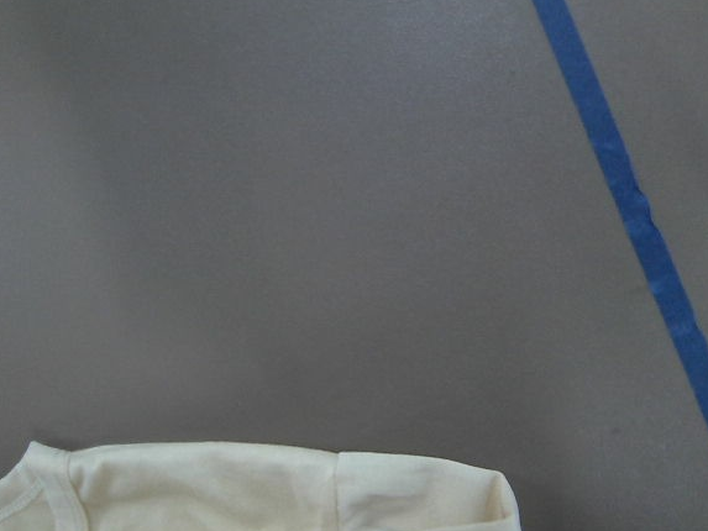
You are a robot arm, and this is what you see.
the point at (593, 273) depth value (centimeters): 20.6
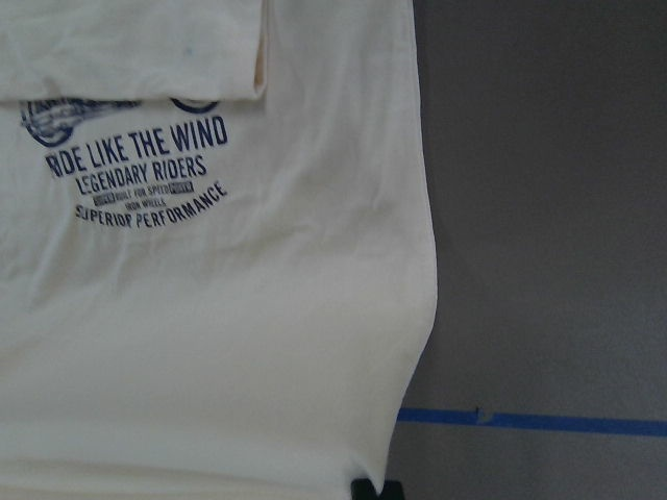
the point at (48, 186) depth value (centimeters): 35.5
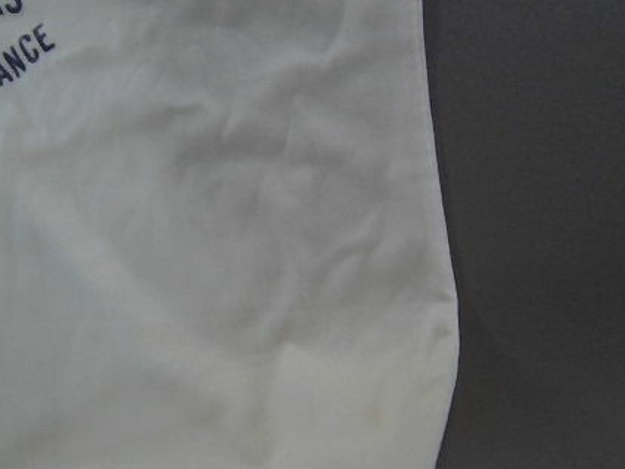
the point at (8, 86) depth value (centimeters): 24.7
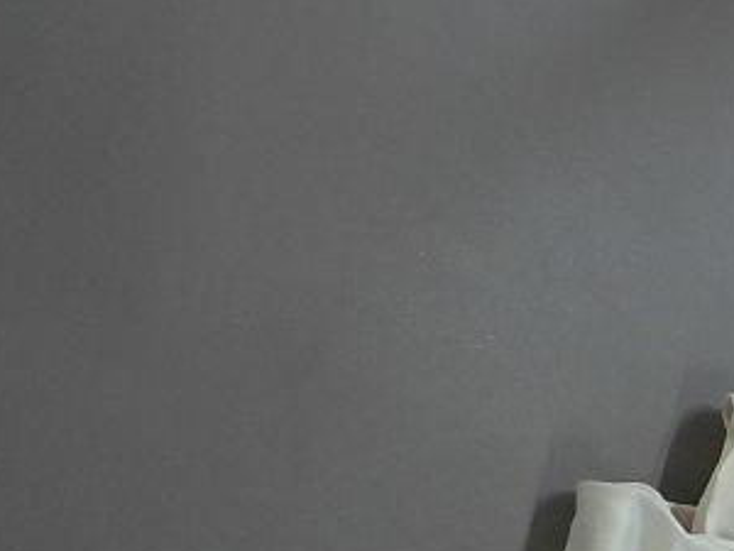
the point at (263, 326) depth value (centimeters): 30.2
